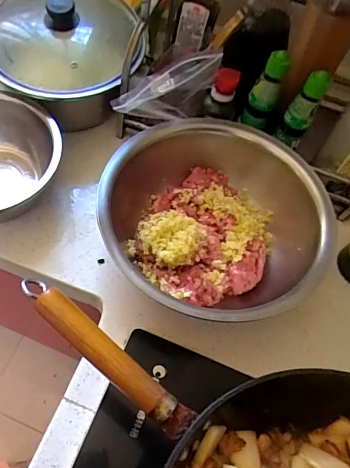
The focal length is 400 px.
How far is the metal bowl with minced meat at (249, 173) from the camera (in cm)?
56.3
